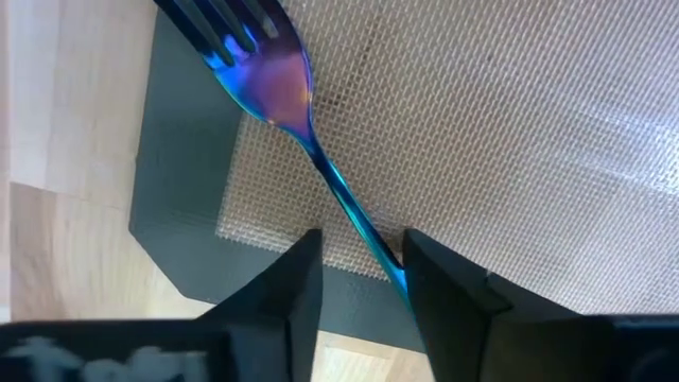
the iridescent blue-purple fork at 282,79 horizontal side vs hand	left
